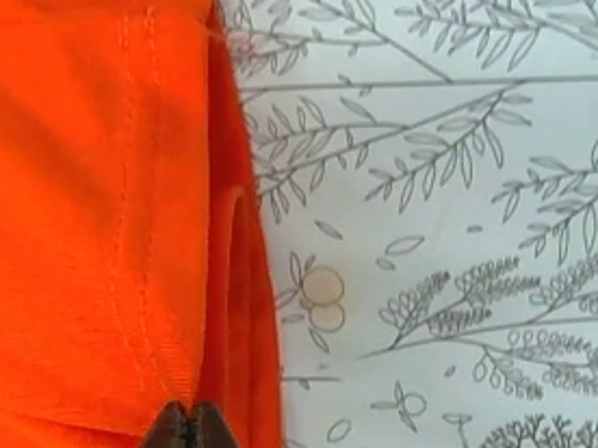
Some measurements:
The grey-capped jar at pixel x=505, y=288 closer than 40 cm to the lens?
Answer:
not in view
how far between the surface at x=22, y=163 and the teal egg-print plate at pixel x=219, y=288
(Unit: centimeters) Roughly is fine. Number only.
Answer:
can't see any teal egg-print plate
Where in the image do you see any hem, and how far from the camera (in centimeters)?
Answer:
x=165, y=334, 19 cm
